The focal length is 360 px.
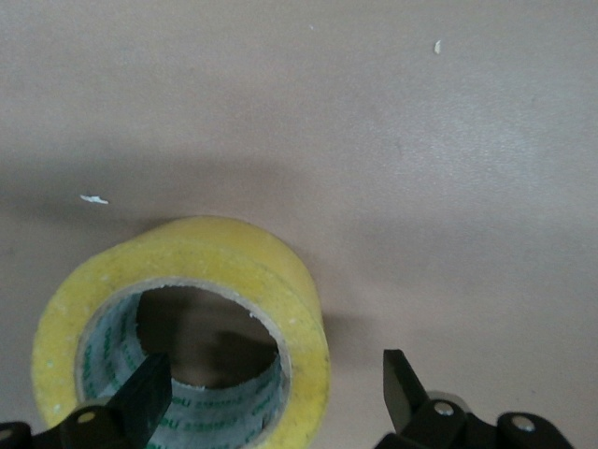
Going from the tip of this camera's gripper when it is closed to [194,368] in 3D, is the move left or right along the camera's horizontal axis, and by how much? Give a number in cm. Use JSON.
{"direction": "left", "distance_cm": 4.1}

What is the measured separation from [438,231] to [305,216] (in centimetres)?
6.2

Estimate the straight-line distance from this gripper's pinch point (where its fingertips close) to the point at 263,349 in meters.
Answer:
0.013

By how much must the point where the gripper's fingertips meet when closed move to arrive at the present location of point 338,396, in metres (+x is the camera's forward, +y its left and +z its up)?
(0.016, -0.030, -0.025)

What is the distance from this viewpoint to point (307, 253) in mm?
168

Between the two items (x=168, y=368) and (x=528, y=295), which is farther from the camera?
(x=528, y=295)

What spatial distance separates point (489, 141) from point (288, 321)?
11.9cm

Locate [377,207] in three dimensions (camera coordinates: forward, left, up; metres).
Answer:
(0.165, -0.035, 0.009)

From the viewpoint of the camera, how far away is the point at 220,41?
0.495 feet

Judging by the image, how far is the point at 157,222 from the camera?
163 mm

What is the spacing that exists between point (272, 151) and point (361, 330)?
9.5cm

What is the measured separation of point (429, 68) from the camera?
0.155 m

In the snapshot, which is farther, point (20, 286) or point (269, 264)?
point (20, 286)

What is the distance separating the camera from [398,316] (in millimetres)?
174

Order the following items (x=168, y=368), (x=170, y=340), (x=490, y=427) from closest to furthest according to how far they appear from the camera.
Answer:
(x=490, y=427) < (x=168, y=368) < (x=170, y=340)

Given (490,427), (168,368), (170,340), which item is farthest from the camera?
(170,340)

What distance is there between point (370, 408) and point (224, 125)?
0.505 feet

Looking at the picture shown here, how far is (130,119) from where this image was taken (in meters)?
0.156

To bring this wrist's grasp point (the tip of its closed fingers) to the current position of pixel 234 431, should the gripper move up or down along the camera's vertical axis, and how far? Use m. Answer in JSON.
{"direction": "down", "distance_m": 0.028}

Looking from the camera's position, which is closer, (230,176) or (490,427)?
(490,427)

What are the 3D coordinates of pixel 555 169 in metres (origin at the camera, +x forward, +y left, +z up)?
(0.163, -0.116, 0.026)

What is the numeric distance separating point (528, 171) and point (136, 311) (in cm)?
19.2

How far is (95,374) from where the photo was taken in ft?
0.458

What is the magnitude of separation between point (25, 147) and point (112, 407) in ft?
0.386

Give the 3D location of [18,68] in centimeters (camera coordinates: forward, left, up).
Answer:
(15.0, 11.8, 6.6)

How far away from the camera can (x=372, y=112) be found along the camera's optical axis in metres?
0.157

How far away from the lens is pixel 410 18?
15.1cm
